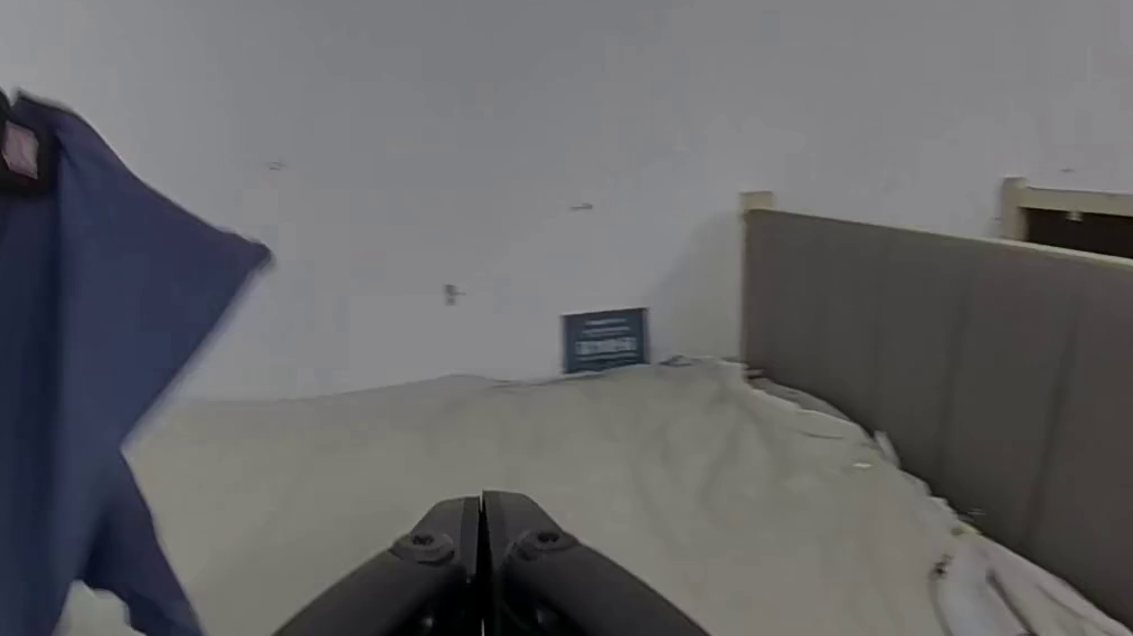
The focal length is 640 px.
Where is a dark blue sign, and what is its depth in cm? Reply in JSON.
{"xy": [601, 341], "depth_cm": 127.8}
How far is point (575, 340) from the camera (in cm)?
127.5
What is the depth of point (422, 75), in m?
1.223
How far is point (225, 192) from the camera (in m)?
1.220
